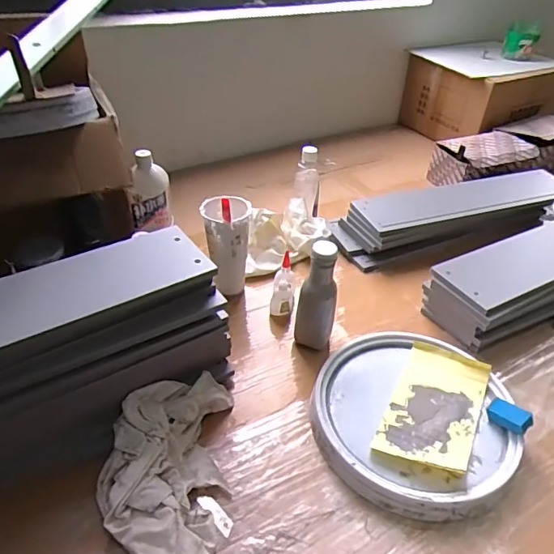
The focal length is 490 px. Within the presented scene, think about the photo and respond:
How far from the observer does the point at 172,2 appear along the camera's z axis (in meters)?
1.214

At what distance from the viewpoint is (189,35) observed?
4.052ft

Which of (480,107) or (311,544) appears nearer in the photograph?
(311,544)

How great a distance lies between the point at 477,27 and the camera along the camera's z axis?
162.1 centimetres

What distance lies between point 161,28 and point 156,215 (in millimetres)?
550

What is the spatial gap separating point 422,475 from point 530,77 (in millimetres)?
1290

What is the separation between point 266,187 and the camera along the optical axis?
1268 millimetres

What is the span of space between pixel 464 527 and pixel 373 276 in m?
0.508

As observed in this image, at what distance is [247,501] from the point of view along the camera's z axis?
612 mm

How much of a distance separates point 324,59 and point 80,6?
2.425 feet

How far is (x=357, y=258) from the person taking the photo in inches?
40.23

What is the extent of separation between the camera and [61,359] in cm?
57.2

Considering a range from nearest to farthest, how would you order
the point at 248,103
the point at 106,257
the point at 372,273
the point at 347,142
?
the point at 106,257 → the point at 372,273 → the point at 248,103 → the point at 347,142

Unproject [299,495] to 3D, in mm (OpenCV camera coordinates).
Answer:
(29, 283, 628)

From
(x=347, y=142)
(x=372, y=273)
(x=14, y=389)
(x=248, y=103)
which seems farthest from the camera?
(x=347, y=142)

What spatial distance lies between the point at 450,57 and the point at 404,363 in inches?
44.34

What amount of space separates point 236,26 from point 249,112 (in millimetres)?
226

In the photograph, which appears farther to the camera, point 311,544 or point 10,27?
point 10,27

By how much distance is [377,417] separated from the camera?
0.702m

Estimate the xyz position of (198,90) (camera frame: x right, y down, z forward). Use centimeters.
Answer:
(-20.9, -49.4, 128.4)

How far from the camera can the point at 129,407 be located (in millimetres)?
641

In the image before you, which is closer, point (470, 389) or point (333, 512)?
point (333, 512)

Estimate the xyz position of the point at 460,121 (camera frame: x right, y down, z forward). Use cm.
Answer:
(55.3, -47.0, 146.3)
